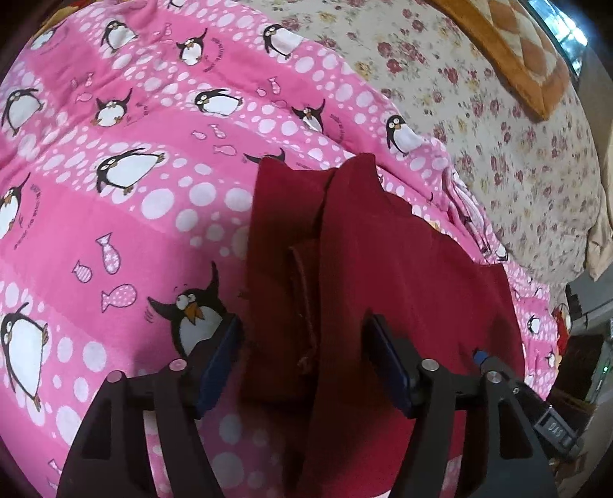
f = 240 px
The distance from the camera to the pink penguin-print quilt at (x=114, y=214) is 10.3 cm.
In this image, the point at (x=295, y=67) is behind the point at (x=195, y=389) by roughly 14.7 cm.
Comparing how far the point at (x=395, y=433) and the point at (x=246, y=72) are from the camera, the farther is the point at (x=246, y=72).
